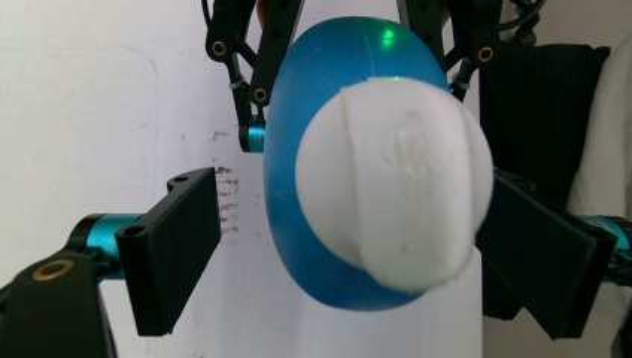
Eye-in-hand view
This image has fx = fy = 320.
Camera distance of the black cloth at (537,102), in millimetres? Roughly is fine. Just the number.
399

